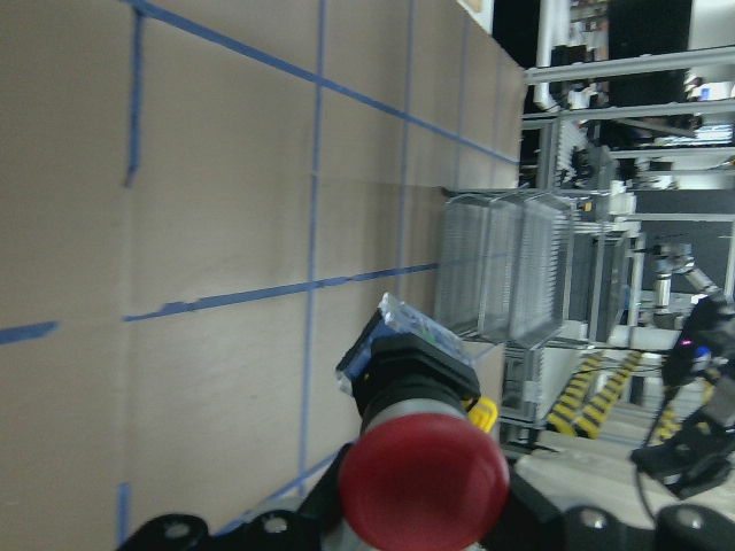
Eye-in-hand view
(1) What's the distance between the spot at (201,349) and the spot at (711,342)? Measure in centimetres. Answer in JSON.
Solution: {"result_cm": 44.3}
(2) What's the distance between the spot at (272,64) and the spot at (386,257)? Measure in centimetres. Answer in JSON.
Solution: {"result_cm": 34.4}
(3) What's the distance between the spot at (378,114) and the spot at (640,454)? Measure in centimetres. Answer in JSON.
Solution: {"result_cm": 53.2}
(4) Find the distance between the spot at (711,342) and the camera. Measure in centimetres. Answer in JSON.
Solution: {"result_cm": 44.3}
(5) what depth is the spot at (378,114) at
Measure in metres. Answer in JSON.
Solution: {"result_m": 0.745}
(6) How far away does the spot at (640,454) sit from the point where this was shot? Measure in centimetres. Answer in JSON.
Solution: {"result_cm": 41.4}
